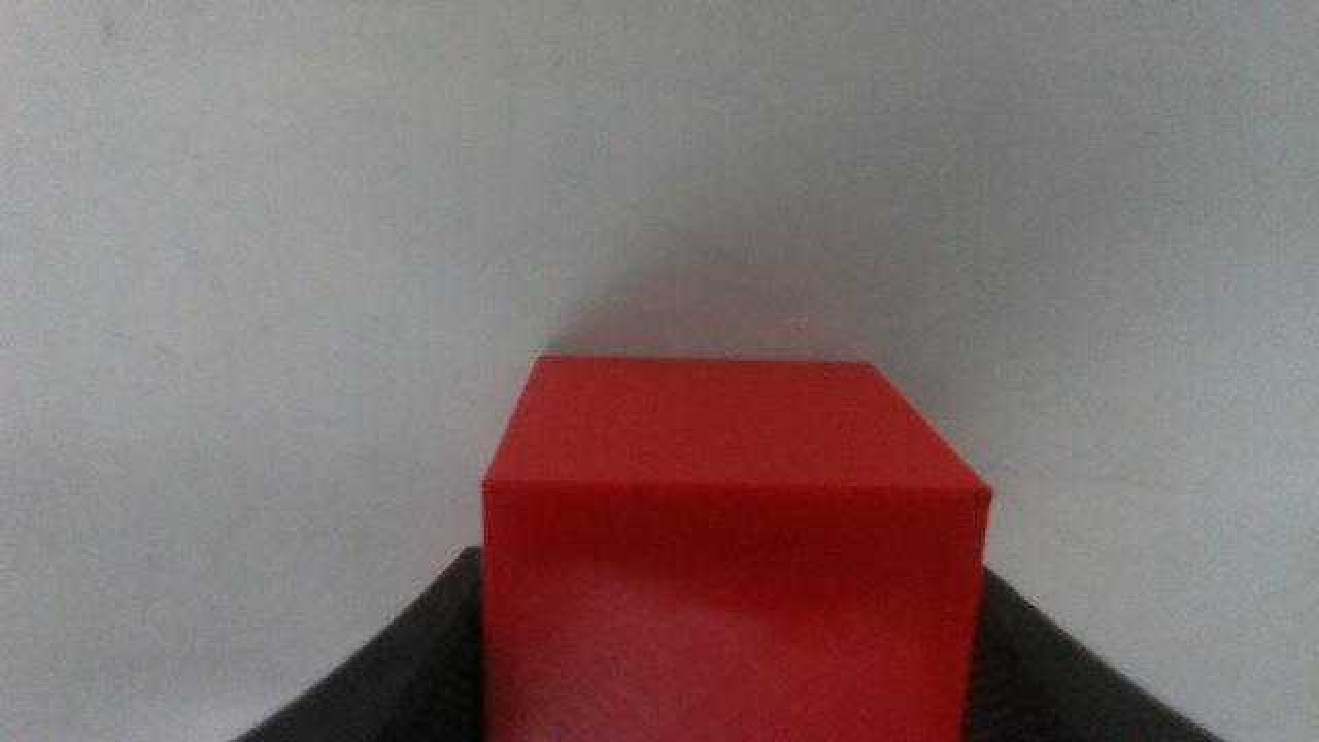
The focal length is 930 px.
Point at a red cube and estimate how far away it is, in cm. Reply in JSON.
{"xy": [738, 508], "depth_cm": 9.1}
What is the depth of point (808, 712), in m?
0.10
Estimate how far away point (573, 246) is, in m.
0.14
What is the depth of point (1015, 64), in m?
0.14
